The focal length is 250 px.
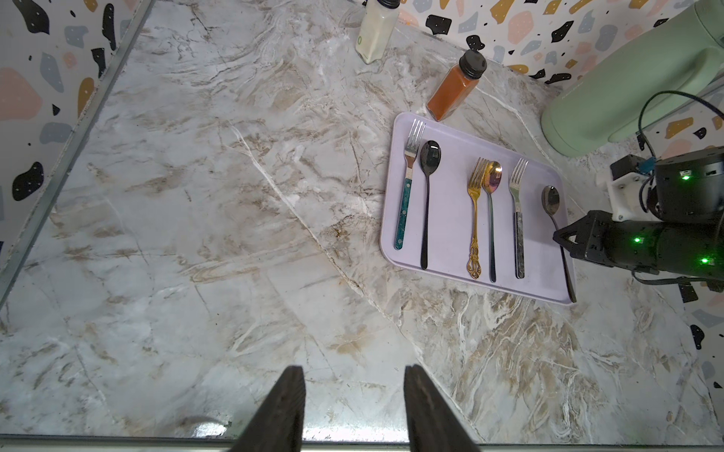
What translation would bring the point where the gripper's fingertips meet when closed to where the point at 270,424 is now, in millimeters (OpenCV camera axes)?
(-23, -4, -29)

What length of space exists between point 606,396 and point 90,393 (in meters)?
0.715

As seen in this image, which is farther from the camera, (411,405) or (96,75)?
(96,75)

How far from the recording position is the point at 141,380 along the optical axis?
0.267 meters

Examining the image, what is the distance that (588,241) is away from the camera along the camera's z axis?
13.69 inches

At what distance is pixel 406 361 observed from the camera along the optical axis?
34.8 cm

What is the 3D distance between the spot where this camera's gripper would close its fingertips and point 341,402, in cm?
26.1

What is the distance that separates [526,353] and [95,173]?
642 mm

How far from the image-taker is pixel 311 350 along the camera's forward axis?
319 millimetres

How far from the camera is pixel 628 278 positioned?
1.697ft

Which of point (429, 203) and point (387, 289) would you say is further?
point (429, 203)

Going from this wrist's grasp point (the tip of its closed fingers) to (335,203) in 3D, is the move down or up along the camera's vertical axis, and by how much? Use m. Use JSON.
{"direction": "up", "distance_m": 0.094}

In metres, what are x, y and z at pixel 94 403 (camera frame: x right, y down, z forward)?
(-0.263, 0.157, 0.252)

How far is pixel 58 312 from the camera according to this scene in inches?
10.35

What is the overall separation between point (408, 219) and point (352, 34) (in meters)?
0.355

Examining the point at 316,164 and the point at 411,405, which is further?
the point at 316,164

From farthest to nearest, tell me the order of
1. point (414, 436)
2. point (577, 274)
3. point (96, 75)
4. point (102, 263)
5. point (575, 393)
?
point (577, 274) → point (575, 393) → point (96, 75) → point (102, 263) → point (414, 436)

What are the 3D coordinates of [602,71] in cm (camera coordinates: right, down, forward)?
(43.8, -27.6, 45.5)

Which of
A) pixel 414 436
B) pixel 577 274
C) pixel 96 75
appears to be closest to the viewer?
pixel 414 436

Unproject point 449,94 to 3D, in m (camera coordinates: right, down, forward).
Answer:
(0.159, -0.228, 0.438)

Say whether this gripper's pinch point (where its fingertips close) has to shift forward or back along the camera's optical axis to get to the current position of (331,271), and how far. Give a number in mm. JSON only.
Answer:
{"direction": "forward", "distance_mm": 256}

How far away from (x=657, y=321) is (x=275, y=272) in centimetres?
73.9

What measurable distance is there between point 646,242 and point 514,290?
0.169m

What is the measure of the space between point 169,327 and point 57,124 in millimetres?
294

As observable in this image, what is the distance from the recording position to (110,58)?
0.385m

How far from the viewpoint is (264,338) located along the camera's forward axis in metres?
0.308

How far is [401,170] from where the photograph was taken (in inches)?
16.76
